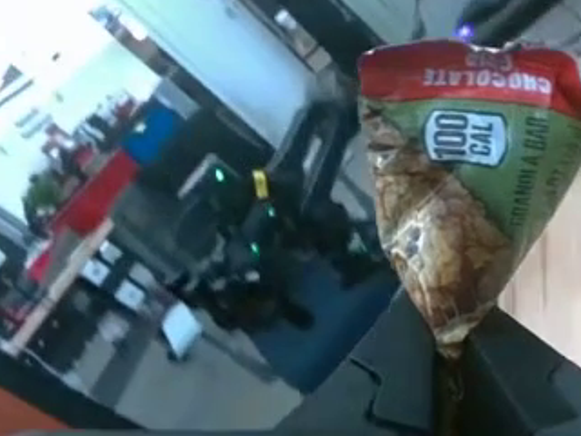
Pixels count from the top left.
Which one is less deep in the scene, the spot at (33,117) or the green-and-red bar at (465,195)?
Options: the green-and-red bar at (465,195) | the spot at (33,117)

the green-and-red bar at (465,195)

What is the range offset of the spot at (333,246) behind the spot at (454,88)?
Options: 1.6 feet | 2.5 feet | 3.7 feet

2.5 feet

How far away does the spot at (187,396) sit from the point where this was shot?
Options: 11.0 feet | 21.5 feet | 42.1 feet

11.0 feet

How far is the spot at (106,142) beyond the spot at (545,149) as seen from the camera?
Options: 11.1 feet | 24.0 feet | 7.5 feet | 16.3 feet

11.1 feet

